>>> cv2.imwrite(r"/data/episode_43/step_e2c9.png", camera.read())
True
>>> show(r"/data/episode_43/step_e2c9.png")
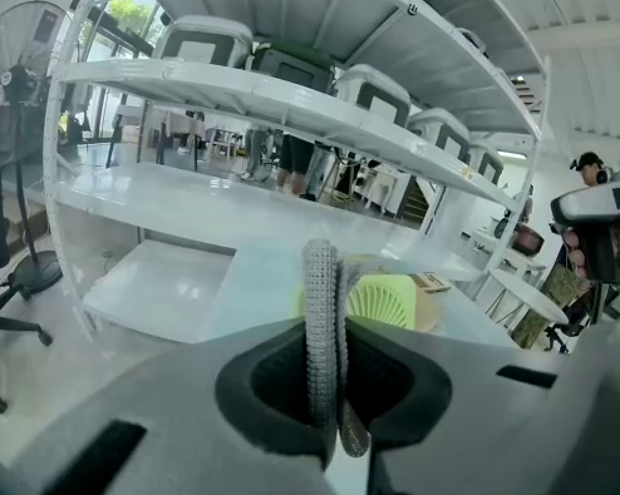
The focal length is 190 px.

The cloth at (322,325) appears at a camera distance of 3 inches.
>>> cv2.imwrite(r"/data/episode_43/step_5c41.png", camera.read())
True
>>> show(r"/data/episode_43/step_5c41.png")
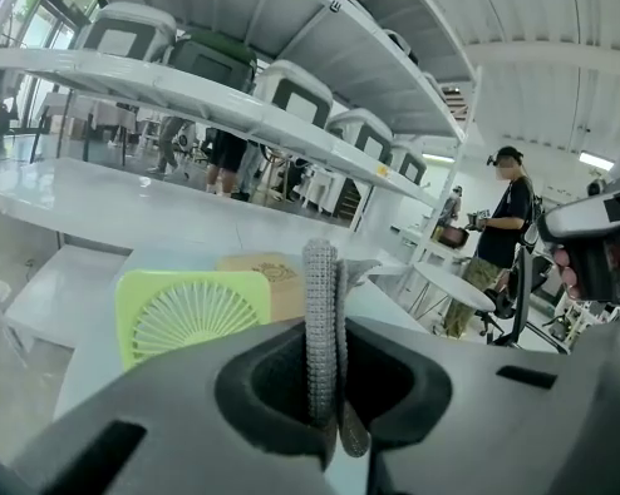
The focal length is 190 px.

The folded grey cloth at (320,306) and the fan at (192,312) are 5 inches apart.
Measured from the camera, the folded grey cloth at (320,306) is 3 inches away.
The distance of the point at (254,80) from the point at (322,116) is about 11 inches.
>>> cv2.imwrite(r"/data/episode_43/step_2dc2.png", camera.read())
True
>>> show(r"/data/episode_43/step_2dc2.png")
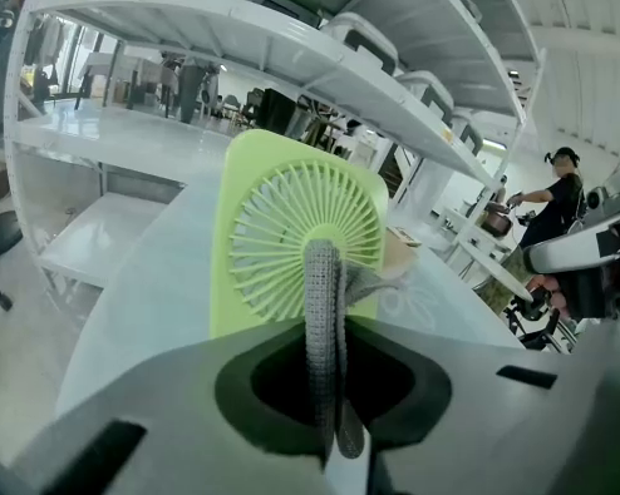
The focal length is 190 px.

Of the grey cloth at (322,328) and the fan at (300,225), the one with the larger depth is the fan.
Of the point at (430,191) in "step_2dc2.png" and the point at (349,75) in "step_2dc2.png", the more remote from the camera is the point at (430,191) in "step_2dc2.png".
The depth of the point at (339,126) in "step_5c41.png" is 28 inches.
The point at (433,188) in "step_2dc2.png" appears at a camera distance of 49 inches.
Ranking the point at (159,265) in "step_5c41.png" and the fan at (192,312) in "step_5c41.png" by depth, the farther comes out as the point at (159,265) in "step_5c41.png".
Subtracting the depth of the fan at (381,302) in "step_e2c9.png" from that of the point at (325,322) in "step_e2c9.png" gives -3 inches.
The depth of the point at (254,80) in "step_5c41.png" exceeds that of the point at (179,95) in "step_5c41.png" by 8 inches.
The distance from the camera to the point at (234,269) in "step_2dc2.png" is 4 inches.
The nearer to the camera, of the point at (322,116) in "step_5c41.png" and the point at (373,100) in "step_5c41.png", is the point at (322,116) in "step_5c41.png".
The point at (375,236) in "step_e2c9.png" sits 33 inches from the camera.
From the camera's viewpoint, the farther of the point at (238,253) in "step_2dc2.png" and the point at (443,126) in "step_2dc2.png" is the point at (443,126) in "step_2dc2.png".
